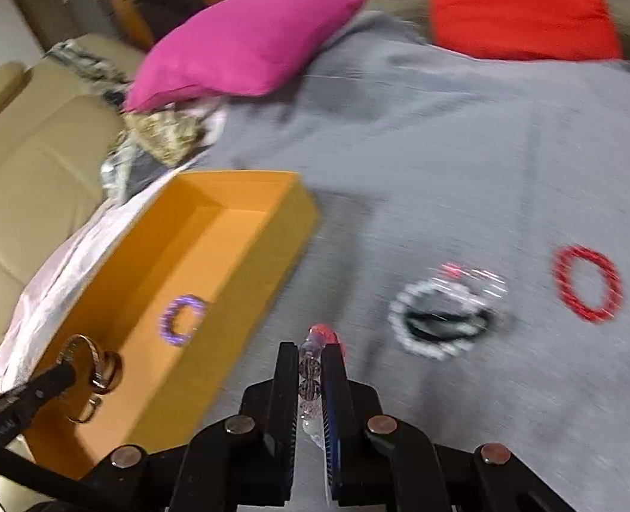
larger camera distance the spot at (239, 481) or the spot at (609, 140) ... spot at (609, 140)
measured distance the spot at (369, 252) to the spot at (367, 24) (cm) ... 46.8
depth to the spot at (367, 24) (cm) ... 55.4
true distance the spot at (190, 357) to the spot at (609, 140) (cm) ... 47.6
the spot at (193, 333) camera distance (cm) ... 25.8
